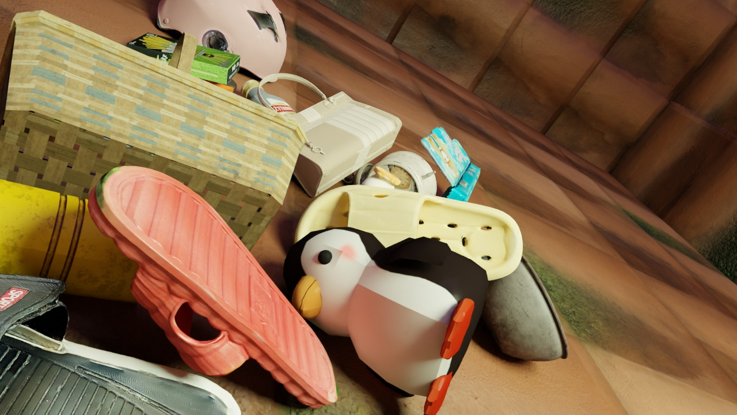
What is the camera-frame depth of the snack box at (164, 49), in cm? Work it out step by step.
Edges: (126, 43), (237, 71)
Real size across the view ≈ 17.6 cm
Size in the image = √((237 - 126)² + (71 - 43)²) = 114 px
Focal length ≈ 530 px
Depth = focal length × real size / size in the image = 530 × 17.6 / 114 = 81.8 cm
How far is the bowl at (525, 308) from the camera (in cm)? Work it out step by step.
Edges: (518, 265), (565, 358)
Real size across the view ≈ 12.8 cm
Size in the image = √((565 - 518)² + (358 - 265)²) = 104 px
Depth = focal length × real size / size in the image = 530 × 12.8 / 104 = 65.2 cm
